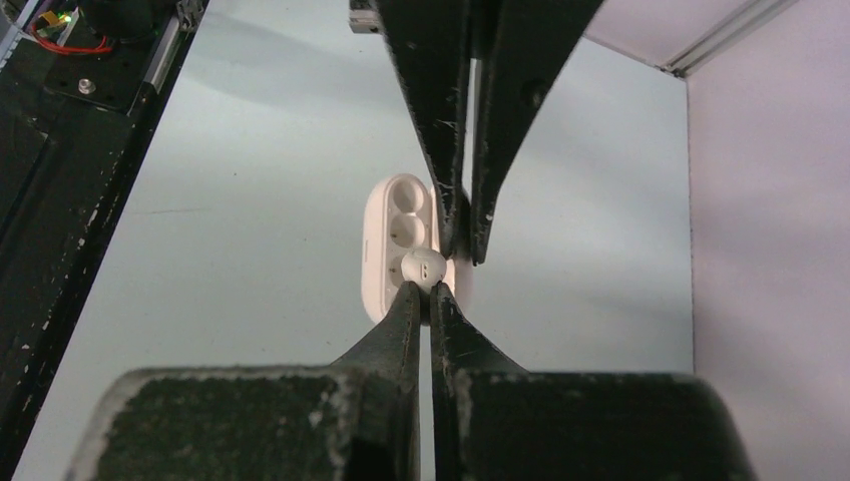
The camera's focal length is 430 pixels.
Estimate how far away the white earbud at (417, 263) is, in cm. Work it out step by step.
True size ~ 1.6 cm
Opposite edges: (403, 256), (443, 277)
Size in pixels = sqrt((443 - 403)**2 + (277 - 256)**2) = 45 px
Depth = focal length * true size / size in pixels = 430 * 1.6 / 45 = 15.3 cm
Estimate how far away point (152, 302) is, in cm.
39.8
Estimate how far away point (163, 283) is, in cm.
40.5
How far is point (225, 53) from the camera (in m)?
0.478
